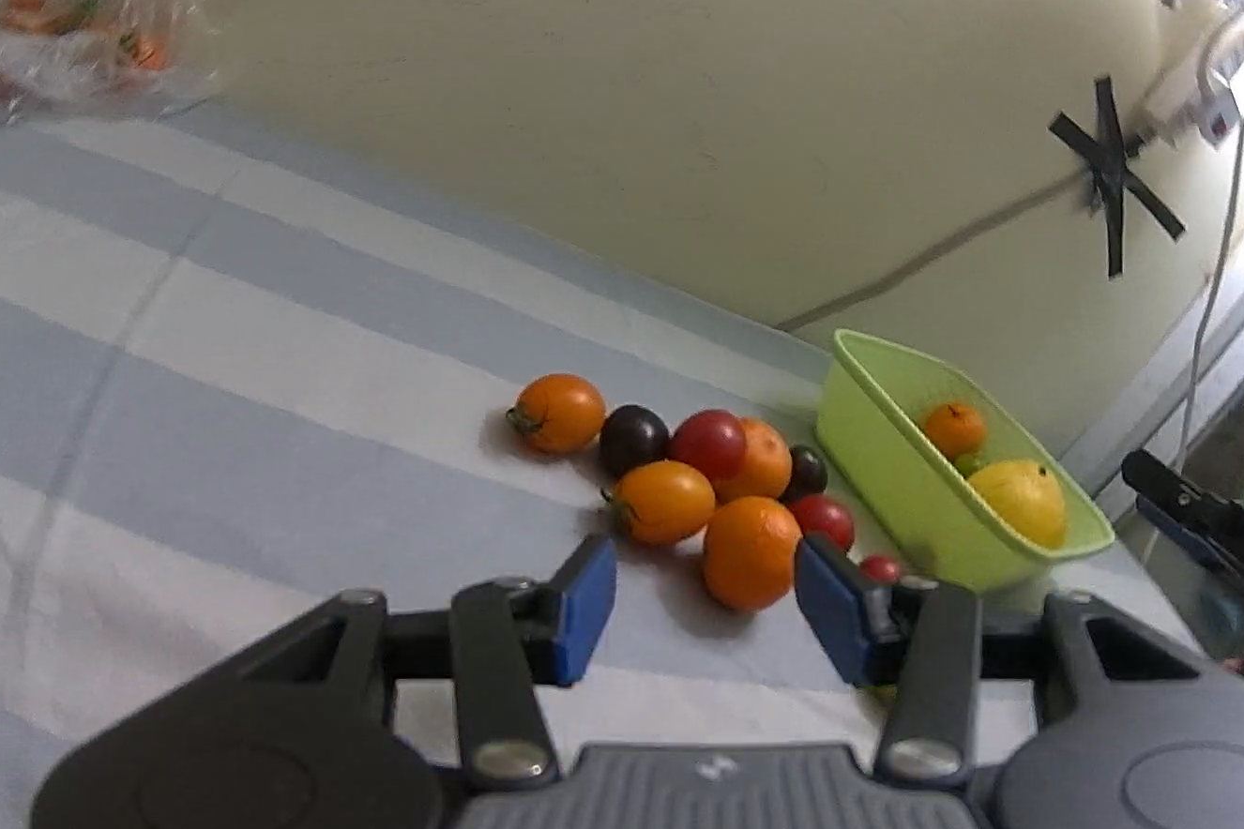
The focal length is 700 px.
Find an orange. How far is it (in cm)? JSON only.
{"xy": [753, 537], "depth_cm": 22.0}
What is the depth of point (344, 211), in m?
0.30
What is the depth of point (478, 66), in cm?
34.9
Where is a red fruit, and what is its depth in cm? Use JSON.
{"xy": [711, 440], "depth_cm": 24.8}
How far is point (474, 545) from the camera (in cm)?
19.2
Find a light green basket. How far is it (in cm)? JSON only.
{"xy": [941, 512], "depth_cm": 30.5}
